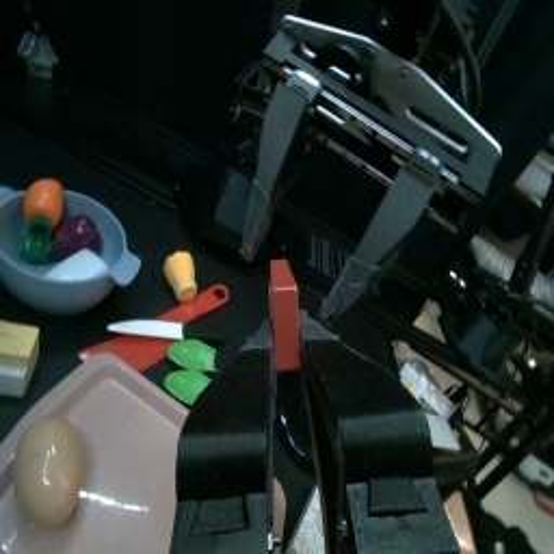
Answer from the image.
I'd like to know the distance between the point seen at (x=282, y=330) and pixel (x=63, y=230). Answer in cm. 34.8 centimeters
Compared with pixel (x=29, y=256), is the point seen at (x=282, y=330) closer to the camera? Yes
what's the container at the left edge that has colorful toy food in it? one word bowl
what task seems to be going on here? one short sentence a robot seems to be picking up and moving small objects on a table set with toy food and kitchen items.
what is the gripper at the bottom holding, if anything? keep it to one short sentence it's holding a red rectangular block between its fingers.
